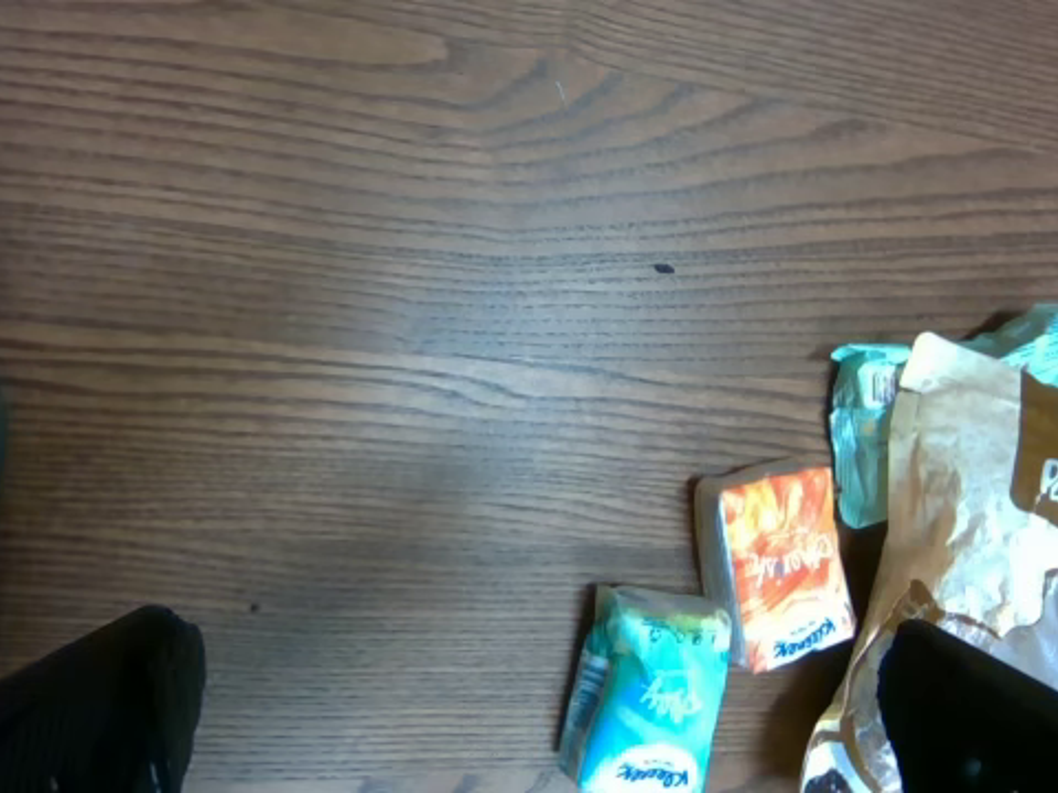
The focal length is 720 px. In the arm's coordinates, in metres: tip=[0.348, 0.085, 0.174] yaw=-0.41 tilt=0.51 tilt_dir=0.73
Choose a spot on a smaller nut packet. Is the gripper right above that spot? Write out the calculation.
Smaller nut packet: pixel (765, 527)
Going straight down, the gripper lands at: (424, 489)
Offset right in the image ≈ 0.129 m
Offset up in the image ≈ -0.014 m
Image right, in the arm's axes = (cos(yaw), sin(yaw)) = (cos(-0.41), sin(-0.41)) = (0.917, -0.399)
Image up, in the arm's axes = (-sin(yaw), cos(yaw)) = (0.399, 0.917)
Move = offset right * image right + offset up * image up = 0.129 * (0.917, -0.399) + (-0.014) * (0.399, 0.917) = (0.113, -0.064) m
Target = tip + move = (0.348, 0.085) + (0.113, -0.064) = (0.461, 0.021) m
Length of the move = sqrt(0.113^2 + (-0.064)^2) = 0.130 m
Lined up (within 0.02 m)? 0.130 >= 0.02, so no
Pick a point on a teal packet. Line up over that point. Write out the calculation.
Teal packet: pixel (653, 668)
Going straight down, the gripper lands at: (424, 489)
Offset right in the image ≈ 0.079 m
Offset up in the image ≈ -0.062 m
Image right, in the arm's axes = (cos(yaw), sin(yaw)) = (cos(-0.41), sin(-0.41)) = (0.917, -0.399)
Image up, in the arm's axes = (-sin(yaw), cos(yaw)) = (0.399, 0.917)
Move = offset right * image right + offset up * image up = 0.079 * (0.917, -0.399) + (-0.062) * (0.399, 0.917) = (0.048, -0.088) m
Target = tip + move = (0.348, 0.085) + (0.048, -0.088) = (0.396, -0.003) m
Length of the move = sqrt(0.048^2 + (-0.088)^2) = 0.100 m
Already lined up (within 0.02 m)? 0.100 >= 0.02, so no
